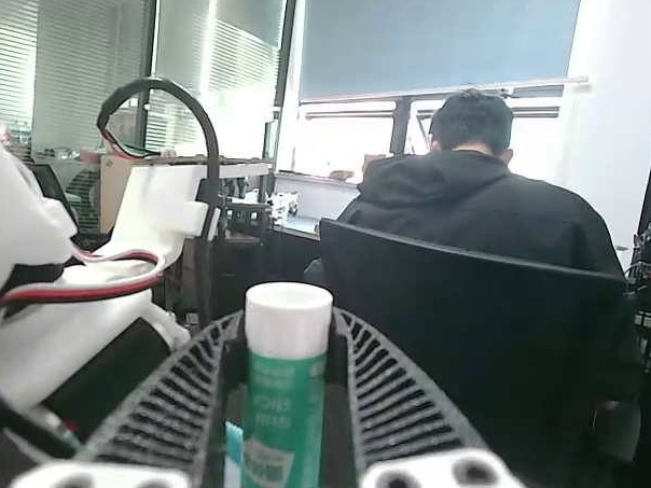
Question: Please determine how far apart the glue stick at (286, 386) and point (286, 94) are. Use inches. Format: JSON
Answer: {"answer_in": 124.4}

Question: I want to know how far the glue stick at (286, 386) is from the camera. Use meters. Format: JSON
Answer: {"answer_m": 0.117}

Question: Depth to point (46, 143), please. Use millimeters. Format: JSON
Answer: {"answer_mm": 2412}

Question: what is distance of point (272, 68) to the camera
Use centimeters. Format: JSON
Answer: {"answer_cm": 308.1}

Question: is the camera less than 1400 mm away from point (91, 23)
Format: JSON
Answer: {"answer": false}

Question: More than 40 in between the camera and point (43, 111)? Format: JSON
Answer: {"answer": true}

